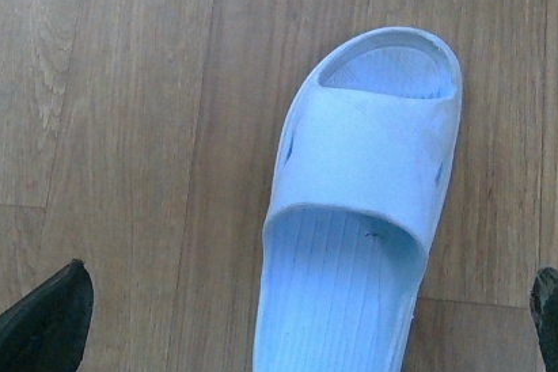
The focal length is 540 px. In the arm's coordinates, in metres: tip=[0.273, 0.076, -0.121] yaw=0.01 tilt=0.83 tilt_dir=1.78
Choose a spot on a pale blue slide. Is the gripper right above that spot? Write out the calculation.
Pale blue slide: pixel (314, 281)
Spot straight below the gripper: (345, 309)
Error right in the picture ≈ -0.016 m
Error up in the picture ≈ 0.014 m
Picture right, in the arm's axes = (cos(yaw), sin(yaw)) = (cos(0.01), sin(0.01)) = (1.000, 0.010)
Picture up, in the arm's axes = (-sin(yaw), cos(yaw)) = (-0.010, 1.000)
Move = error right × picture right + error up × picture up = -0.016 × (1.000, 0.010) + 0.014 × (-0.010, 1.000) = (-0.016, 0.014) m
Target = tip + move = (0.273, 0.076) + (-0.016, 0.014) = (0.257, 0.090) m
Distance to move = √((-0.016)² + 0.014²) = 0.021 m
Lined up (within 0.02 m)? 0.021 ≥ 0.02, so no
